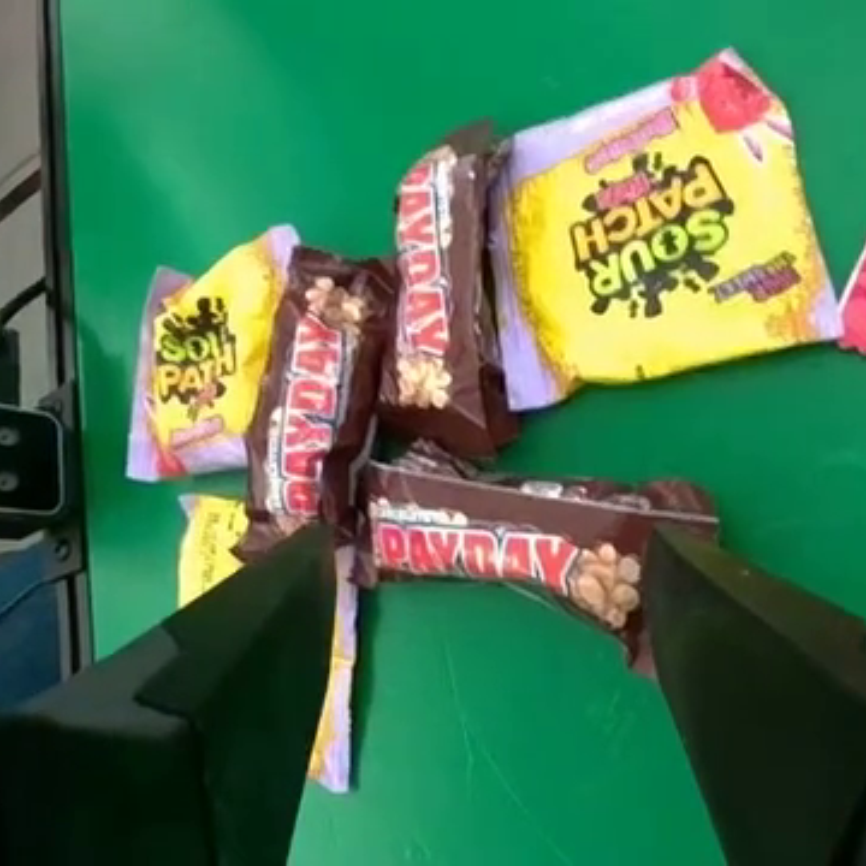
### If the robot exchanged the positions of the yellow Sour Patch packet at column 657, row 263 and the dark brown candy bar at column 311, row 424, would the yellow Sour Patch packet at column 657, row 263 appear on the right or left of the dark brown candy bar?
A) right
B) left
B) left

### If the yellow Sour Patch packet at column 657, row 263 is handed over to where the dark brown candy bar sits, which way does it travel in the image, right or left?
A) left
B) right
A) left

